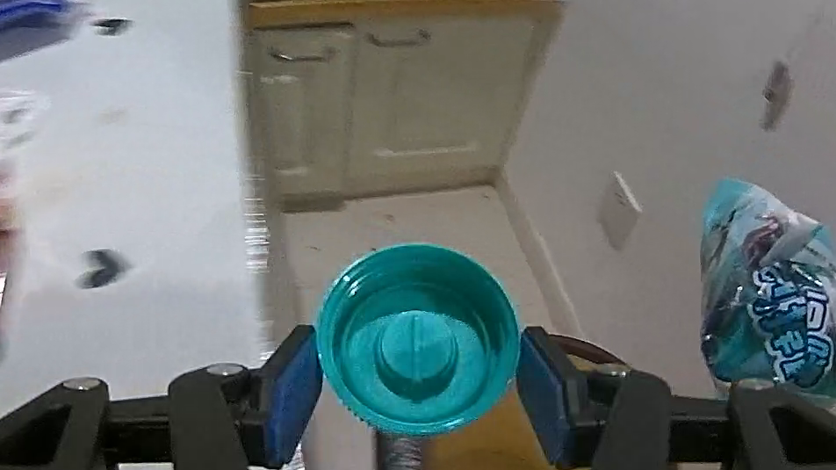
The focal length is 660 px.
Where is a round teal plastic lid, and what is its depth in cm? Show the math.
Position in the image: (418, 344)
Edge pixels: (387, 248), (449, 432)
Size in pixels = √((449 − 387)² + (432 − 248)²) = 194 px
Actual size ≈ 4.6 cm
Depth = focal length × actual size / size in pixels = 660 × 4.6 / 194 = 15.6 cm
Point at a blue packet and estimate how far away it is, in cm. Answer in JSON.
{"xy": [10, 2], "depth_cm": 45.0}
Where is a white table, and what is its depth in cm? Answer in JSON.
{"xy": [133, 112], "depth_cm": 43.8}
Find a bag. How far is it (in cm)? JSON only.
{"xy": [774, 300], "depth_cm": 17.2}
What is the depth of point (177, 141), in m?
0.423
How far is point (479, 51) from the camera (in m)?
1.182
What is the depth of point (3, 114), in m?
0.420
